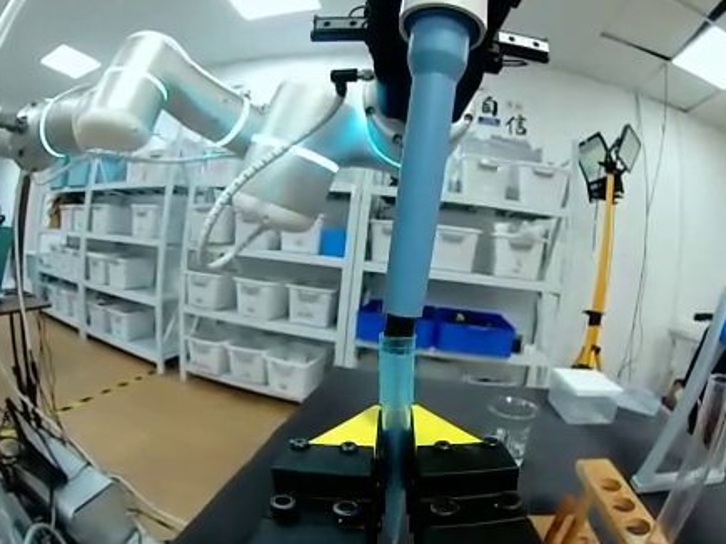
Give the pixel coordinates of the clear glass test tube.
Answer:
[393,389]

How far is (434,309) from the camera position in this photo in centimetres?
229.7

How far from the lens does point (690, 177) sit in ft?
6.143

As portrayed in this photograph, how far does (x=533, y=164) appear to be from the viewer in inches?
67.49

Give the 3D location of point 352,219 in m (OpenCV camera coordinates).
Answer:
(-0.057, -0.287, 1.916)

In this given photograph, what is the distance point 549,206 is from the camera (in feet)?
5.628

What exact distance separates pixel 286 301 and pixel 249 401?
689 mm

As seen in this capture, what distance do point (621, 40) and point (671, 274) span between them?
5.827 ft

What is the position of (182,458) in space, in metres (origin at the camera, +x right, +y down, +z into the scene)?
(-0.867, 0.852, 1.327)

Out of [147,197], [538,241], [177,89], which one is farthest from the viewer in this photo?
[147,197]

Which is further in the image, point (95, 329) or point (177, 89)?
point (95, 329)

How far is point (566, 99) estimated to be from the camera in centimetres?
210.3

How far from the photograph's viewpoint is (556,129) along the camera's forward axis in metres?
2.132

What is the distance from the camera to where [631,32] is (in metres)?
1.349

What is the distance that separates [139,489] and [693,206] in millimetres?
3955

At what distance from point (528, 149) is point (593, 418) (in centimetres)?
218.2

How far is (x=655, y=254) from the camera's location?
1967mm
